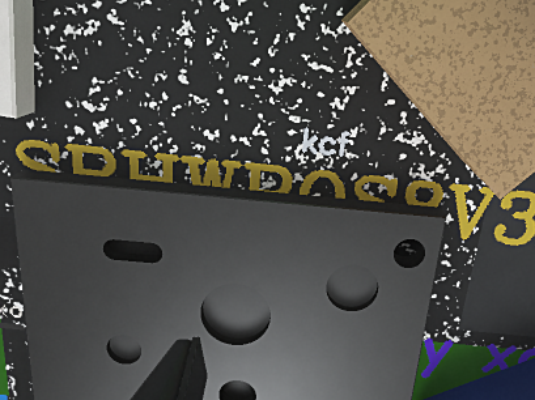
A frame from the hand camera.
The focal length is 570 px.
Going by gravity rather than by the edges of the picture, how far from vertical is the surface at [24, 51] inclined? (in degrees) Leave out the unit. 0
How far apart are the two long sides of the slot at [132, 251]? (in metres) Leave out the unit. 0.01
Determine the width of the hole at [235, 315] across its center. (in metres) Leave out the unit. 0.03
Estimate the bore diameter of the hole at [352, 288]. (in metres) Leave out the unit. 0.02
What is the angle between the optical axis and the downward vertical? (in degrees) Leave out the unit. 19
